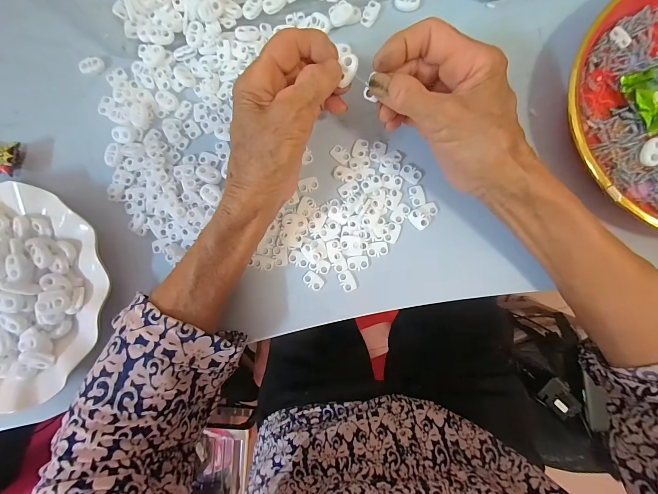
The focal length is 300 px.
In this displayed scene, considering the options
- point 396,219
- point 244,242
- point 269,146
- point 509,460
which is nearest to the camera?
point 269,146

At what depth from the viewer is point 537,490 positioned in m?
0.252

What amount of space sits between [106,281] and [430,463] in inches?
13.65

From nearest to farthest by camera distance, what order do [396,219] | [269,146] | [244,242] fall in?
[269,146]
[244,242]
[396,219]

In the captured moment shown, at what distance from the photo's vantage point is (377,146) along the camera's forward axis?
0.883 ft

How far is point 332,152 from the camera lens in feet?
0.893

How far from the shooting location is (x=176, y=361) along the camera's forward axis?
21.0cm

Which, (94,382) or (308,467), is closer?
(94,382)

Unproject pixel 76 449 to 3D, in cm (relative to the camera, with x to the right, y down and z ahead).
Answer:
(-16.4, 13.1, 19.3)

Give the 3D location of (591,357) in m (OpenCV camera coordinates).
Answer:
(0.225, 0.094, 0.256)

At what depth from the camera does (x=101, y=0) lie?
0.277 m

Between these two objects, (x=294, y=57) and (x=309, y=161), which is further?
(x=309, y=161)

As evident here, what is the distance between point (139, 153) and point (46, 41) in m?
0.152

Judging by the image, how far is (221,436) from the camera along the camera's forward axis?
0.790 metres

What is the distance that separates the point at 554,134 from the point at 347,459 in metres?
0.366

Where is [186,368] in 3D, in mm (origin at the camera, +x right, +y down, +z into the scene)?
(-103, 87, 215)

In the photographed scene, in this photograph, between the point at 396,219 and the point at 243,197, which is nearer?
the point at 243,197

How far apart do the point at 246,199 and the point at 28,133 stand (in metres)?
0.251

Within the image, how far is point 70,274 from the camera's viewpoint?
253 millimetres

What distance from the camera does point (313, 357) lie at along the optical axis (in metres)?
0.426

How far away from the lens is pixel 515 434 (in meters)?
0.411

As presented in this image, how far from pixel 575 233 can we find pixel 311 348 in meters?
0.338

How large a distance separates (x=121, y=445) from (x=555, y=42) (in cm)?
47.0
